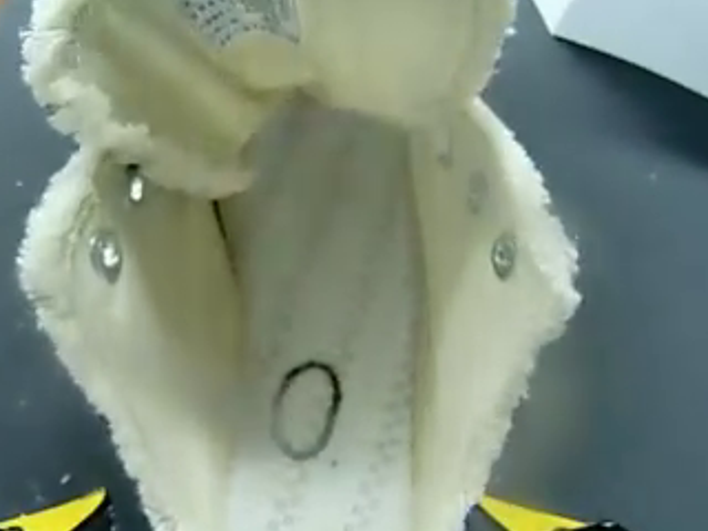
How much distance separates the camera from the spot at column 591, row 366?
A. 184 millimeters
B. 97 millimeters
A. 184 millimeters
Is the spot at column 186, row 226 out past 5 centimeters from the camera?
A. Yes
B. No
A. Yes
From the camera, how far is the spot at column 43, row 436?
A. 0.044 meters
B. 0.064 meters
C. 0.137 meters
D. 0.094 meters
C. 0.137 meters
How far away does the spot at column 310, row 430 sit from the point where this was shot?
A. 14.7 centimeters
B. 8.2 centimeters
A. 14.7 centimeters
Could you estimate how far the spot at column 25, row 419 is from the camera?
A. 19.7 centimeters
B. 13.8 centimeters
B. 13.8 centimeters
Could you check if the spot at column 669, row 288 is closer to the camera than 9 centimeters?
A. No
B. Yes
A. No
